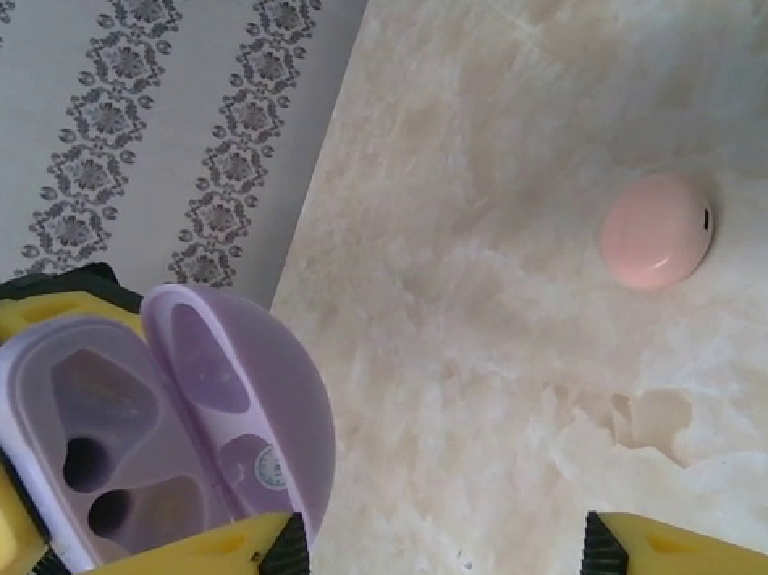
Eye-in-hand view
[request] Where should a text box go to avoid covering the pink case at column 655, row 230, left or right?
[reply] left
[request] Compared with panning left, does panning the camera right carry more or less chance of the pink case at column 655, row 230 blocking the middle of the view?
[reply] more
